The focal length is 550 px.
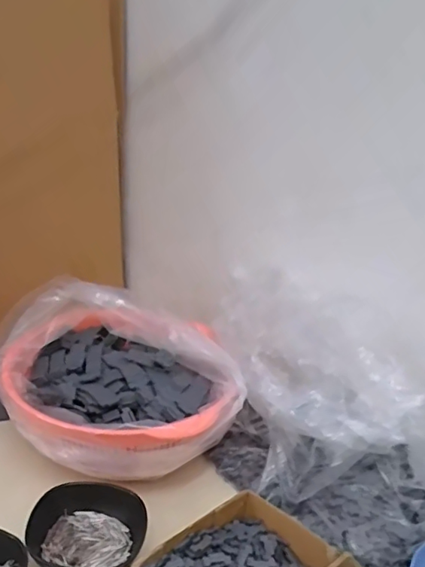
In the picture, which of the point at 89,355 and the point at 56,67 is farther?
the point at 56,67

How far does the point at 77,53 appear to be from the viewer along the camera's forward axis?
0.81m

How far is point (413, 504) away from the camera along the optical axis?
0.50 meters

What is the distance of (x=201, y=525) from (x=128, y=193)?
0.52 m

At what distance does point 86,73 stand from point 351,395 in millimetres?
601

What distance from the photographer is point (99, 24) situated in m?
0.80

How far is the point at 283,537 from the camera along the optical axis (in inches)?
19.68

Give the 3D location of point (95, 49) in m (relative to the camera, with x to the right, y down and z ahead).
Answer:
(-0.166, -0.302, 0.823)

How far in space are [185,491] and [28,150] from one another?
0.58 metres

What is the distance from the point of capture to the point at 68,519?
49.1 cm

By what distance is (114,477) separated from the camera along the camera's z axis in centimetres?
52.3

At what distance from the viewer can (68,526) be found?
48.4 centimetres

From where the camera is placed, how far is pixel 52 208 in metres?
0.99

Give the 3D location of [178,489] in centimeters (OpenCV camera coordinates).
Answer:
(-3.6, 22.5, 56.9)

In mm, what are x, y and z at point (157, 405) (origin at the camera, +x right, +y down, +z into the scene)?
(-56, 124, 542)

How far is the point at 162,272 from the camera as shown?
34.65 inches

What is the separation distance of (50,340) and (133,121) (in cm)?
33.6

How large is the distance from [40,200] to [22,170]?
0.07 metres

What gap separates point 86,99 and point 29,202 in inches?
7.53
